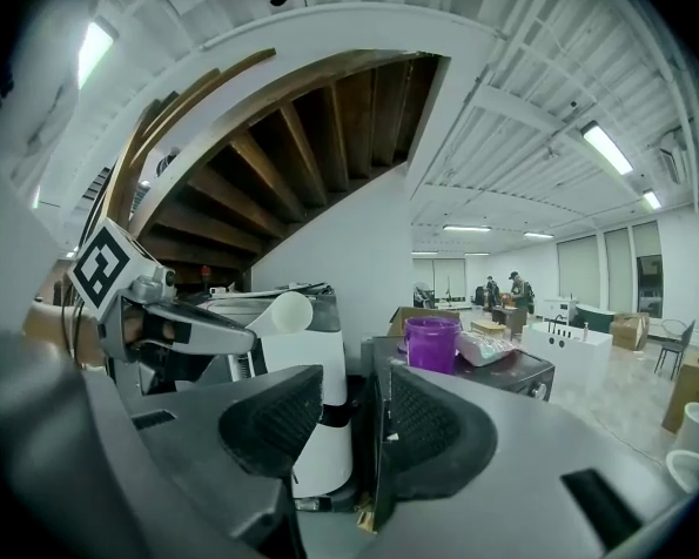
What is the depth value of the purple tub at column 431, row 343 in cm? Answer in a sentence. The distance from the camera to the purple tub at column 431, row 343 comes out to 44 cm.
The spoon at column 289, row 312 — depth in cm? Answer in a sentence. From where the picture was taken, the spoon at column 289, row 312 is about 19 cm away.
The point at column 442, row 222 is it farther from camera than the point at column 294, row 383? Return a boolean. true
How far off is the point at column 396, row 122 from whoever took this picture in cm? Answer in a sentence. The z-distance from the camera to the point at column 396, row 122 is 113 cm.
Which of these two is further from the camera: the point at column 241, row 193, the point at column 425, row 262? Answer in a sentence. Comparing how far the point at column 241, row 193 and the point at column 425, row 262 are from the camera, the farther is the point at column 425, row 262.
